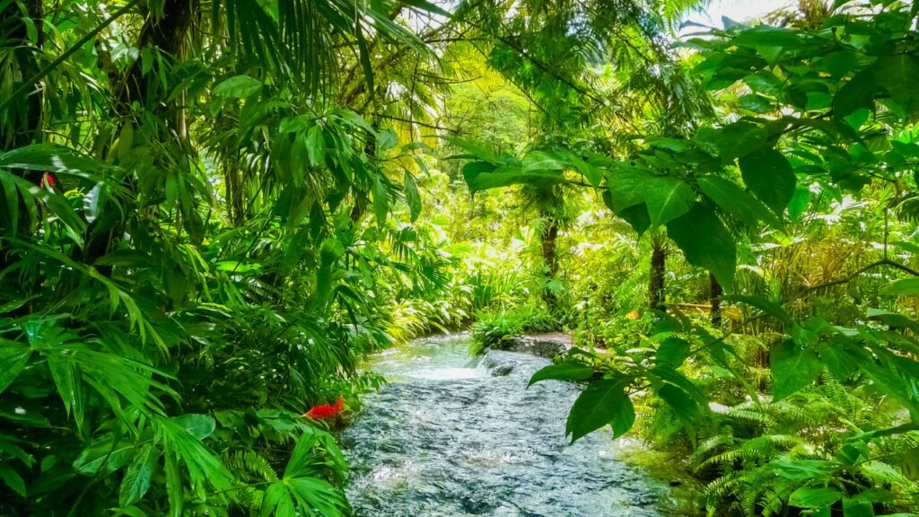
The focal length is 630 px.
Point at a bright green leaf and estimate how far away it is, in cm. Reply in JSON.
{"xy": [601, 409], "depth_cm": 117.3}
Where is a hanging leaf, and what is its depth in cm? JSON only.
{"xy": [705, 243], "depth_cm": 111.7}
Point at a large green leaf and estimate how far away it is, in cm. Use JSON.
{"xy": [512, 178], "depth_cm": 117.7}
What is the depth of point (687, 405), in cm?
120.1
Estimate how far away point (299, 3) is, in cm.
175.2
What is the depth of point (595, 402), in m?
1.179
